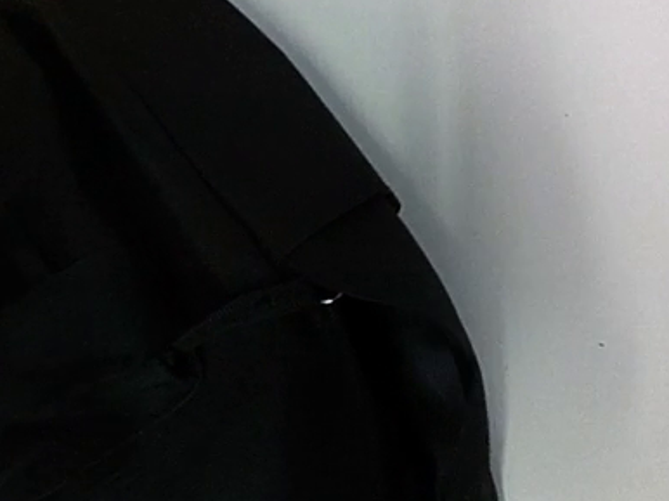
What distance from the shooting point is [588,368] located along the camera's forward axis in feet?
0.709

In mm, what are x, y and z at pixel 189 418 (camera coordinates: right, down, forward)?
(-48, 56, 189)

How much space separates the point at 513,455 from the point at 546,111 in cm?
14.1

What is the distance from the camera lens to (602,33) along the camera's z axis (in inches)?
9.36

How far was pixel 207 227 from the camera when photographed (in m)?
0.186

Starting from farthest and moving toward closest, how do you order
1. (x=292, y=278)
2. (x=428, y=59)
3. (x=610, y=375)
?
(x=428, y=59)
(x=610, y=375)
(x=292, y=278)

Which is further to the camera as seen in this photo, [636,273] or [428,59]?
[428,59]

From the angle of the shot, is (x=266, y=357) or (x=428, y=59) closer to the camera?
(x=266, y=357)

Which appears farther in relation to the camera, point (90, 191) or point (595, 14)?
point (595, 14)

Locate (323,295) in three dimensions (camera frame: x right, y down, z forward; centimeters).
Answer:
(-0.3, 1.4, 18.0)

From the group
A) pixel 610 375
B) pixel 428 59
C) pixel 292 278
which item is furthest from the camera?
pixel 428 59

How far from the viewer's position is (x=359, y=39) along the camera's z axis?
274 millimetres

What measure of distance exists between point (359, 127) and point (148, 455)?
0.164 meters

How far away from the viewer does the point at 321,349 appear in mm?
190

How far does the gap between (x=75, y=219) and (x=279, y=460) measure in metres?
0.112

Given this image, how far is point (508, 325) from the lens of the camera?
0.752ft

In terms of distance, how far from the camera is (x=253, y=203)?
0.611 ft

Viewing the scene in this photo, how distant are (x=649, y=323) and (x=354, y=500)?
13.1cm

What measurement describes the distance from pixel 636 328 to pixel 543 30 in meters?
0.134

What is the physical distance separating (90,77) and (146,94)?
0.083 feet

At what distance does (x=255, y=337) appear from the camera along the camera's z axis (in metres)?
0.189

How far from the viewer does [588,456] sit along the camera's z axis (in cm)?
20.9

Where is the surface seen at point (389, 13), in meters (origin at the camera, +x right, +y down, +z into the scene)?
(0.028, -0.114, 0.272)
